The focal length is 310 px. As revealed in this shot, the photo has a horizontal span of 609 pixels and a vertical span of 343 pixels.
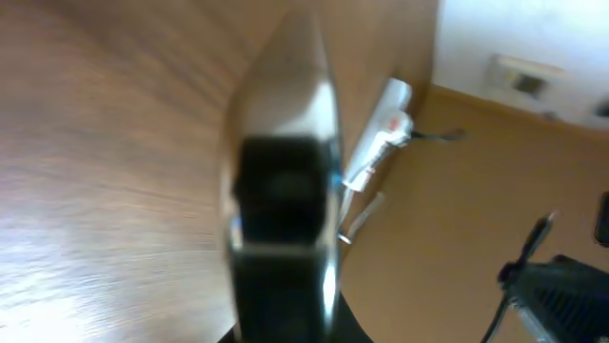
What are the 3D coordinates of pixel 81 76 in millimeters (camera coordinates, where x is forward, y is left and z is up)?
(135, 99, 42)

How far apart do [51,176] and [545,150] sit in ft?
3.252

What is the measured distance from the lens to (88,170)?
0.508 ft

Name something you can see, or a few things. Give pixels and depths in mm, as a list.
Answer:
- white elongated plastic socket strip [382,133]: 527 mm

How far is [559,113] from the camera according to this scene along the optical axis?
30.62 inches

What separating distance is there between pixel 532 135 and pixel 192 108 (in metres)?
0.921

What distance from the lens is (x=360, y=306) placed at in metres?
0.068

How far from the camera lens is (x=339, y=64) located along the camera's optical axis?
34.4cm

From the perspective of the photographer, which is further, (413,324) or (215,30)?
(413,324)

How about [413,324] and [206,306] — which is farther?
[413,324]

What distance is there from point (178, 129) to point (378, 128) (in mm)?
401

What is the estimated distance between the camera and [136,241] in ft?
0.658

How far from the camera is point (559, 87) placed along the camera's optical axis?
0.683 meters

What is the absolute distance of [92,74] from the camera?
0.138 meters

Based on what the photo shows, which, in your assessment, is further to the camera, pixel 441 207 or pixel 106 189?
pixel 441 207

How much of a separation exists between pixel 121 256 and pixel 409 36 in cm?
53.0

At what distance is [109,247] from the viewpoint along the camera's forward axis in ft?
0.607

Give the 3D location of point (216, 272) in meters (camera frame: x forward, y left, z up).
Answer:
(0.305, 0.088, -0.100)
